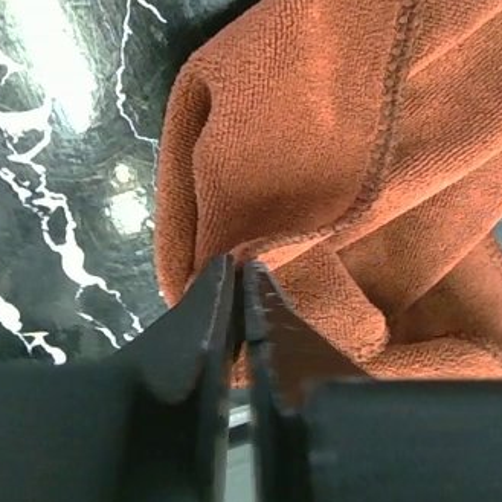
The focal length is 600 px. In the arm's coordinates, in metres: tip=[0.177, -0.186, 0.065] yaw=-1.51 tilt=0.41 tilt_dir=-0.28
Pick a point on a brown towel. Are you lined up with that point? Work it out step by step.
Brown towel: pixel (354, 133)
Going straight down, the gripper lands at: (235, 261)
Gap right in the image ≈ 0.038 m
Gap up in the image ≈ 0.024 m
Image right, in the arm's axes = (cos(yaw), sin(yaw)) = (cos(-1.51), sin(-1.51)) = (0.061, -0.998)
Image up, in the arm's axes = (-sin(yaw), cos(yaw)) = (0.998, 0.061)
Move = gap right × image right + gap up × image up = 0.038 × (0.061, -0.998) + 0.024 × (0.998, 0.061) = (0.026, -0.036) m
Target = tip + move = (0.177, -0.186) + (0.026, -0.036) = (0.203, -0.222) m
Length of the move = √(0.026² + (-0.036)²) = 0.044 m
Lined up (within 0.02 m)? 0.044 ≥ 0.02, so no
